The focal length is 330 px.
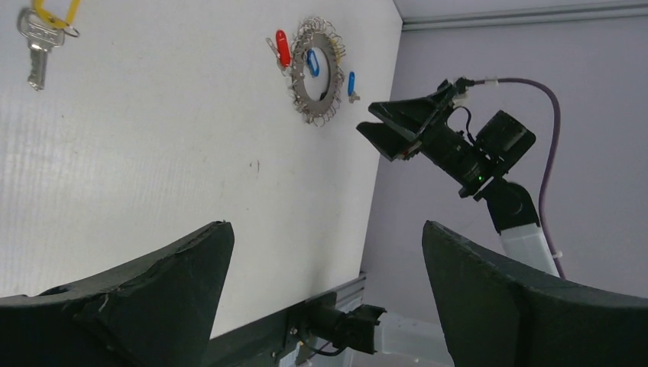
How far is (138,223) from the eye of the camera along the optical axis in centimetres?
31.6

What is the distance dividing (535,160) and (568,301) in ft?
2.788

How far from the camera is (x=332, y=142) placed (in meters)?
0.668

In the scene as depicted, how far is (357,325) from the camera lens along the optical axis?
0.598 meters

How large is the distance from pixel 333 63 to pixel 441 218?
1.642 ft

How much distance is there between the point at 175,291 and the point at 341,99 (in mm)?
625

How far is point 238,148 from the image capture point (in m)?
0.427

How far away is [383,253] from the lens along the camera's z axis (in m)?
0.940

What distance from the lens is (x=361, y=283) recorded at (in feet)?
3.041

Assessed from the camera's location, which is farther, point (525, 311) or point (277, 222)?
point (277, 222)

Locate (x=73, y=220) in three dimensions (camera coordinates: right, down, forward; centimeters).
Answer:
(-21.8, 2.4, 26.5)

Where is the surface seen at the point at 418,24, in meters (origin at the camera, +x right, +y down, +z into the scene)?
(0.215, -0.456, 0.905)

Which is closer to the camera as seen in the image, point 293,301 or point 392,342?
point 392,342

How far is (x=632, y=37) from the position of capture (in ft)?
2.415

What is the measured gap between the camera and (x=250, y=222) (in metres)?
0.469

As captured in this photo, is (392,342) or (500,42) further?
(500,42)

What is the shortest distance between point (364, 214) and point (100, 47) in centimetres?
69.7
